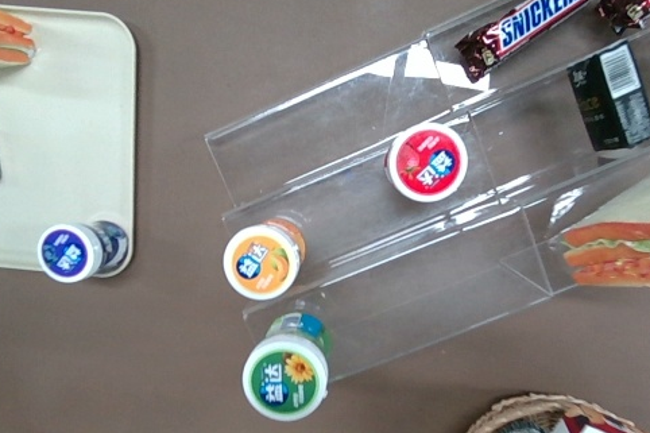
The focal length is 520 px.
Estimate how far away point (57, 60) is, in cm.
52.7
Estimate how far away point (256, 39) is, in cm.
51.4
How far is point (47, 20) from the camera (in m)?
0.520
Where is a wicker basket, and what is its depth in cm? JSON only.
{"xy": [542, 409], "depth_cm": 50.8}
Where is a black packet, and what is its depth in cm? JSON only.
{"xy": [604, 80], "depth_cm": 37.2}
